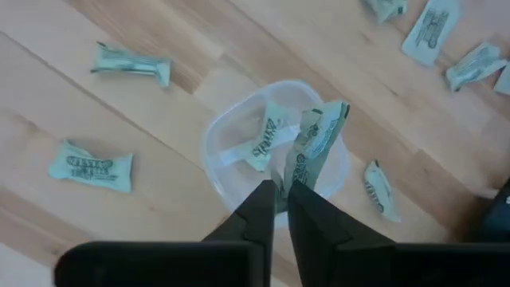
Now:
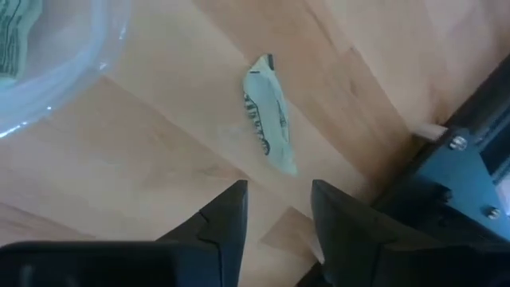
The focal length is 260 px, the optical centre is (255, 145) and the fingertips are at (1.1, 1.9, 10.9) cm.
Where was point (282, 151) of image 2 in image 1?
[390, 210]
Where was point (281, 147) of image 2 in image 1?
[390, 208]
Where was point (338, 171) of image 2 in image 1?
[425, 222]
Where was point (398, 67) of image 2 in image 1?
[453, 156]
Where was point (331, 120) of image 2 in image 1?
[415, 191]
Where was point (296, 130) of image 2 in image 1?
[396, 198]
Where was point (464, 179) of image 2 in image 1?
out of view
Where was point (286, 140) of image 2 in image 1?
[392, 204]
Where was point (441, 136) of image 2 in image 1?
[496, 195]
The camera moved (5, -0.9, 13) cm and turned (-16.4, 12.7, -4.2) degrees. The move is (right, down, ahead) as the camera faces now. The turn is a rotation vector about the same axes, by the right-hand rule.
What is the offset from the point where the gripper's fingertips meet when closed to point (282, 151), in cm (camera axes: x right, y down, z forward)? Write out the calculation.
Same point in image 1: (390, 210)
Lens distortion: small
Corrected for the turn = (390, 210) rotated by (16.4, -12.7, 4.2) degrees = (318, 139)
Shift in x = 318 - 282 = 36 px
Pixels from centre = 318 - 255 = 63 px
Depth = (focal length * move right - pixels from centre * move ahead) / shift = (260 * 5 - 63 * 13) / 36 = (1300 - 819) / 36 = 481 / 36 = 13.4 cm
Right of the camera = (x - centre x) * depth / focal length = (282 - 255) * 13.4 / 260 = 1.4 cm
Down from the camera = (y - centre y) * depth / focal length = (151 - 145) * 13.4 / 260 = 0.3 cm
Offset = (right, down, depth) - fingertips = (1.4, 0.3, 13.4) - (1.1, 1.9, 10.9) = (0.3, -1.6, 2.5) cm
Would the fingertips close on that exact spot? no
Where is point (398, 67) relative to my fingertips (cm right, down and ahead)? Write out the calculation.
Same point in image 1: (453, 156)
Lens distortion: small
Corrected for the turn = (453, 156) rotated by (16.4, -12.7, 4.2) degrees = (378, 95)
Shift in y = 95 - 67 = 28 px
Pixels from centre = 95 - 145 = -50 px
Depth = (focal length * move down - pixels from centre * move ahead) / shift = (260 * (-0.9) - (-50) * 13) / 28 = (-234 - (-650)) / 28 = 416 / 28 = 14.9 cm
Right of the camera = (x - centre x) * depth / focal length = (398 - 255) * 14.9 / 260 = 8.2 cm
Down from the camera = (y - centre y) * depth / focal length = (67 - 145) * 14.9 / 260 = -4.5 cm
Offset = (right, down, depth) - fingertips = (8.2, -4.5, 14.9) - (1.1, 1.9, 10.9) = (7.1, -6.4, 4.0) cm
Would the fingertips close on that exact spot? no
